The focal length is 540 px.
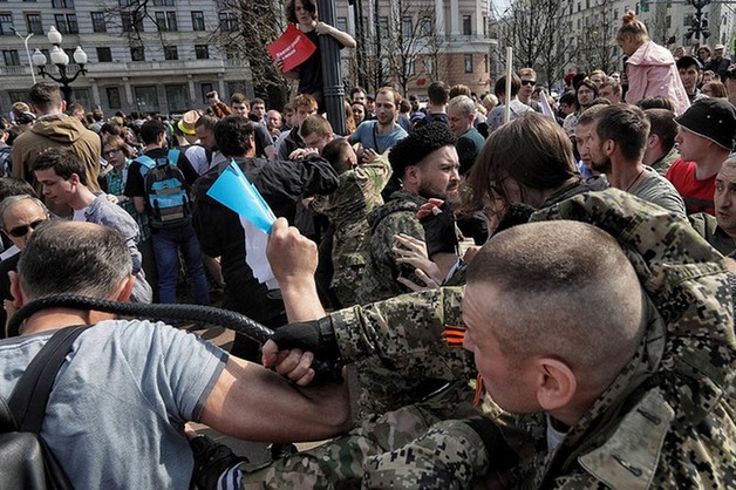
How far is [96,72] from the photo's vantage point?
58062 millimetres

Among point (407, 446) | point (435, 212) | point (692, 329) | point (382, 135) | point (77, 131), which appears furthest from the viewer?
point (382, 135)

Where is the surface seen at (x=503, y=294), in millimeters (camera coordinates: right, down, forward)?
(268, 99, 1073)

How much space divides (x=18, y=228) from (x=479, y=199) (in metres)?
2.71

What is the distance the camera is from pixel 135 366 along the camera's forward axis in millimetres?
1379

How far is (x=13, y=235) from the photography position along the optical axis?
126 inches

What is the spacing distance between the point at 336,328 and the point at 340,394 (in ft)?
0.78

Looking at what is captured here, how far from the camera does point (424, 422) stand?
154cm

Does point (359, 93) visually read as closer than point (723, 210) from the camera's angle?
No

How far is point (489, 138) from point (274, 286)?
103cm

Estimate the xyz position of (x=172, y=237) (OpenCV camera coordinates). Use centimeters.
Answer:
(-200, -8, 555)

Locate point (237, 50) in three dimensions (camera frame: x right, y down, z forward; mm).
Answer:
(-3707, -5503, 15359)

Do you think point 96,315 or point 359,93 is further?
point 359,93

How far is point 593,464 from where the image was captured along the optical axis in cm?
100

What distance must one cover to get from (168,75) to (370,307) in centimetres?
6619

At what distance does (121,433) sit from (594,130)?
2844 millimetres

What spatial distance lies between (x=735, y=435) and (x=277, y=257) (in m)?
1.31

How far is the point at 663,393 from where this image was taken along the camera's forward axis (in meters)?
1.01

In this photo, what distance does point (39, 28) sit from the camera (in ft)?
189

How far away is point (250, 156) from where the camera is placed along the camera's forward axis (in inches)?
155

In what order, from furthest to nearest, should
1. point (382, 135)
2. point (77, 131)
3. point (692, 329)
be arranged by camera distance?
point (382, 135), point (77, 131), point (692, 329)

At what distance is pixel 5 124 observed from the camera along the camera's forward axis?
39.7 feet

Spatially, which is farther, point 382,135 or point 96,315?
point 382,135
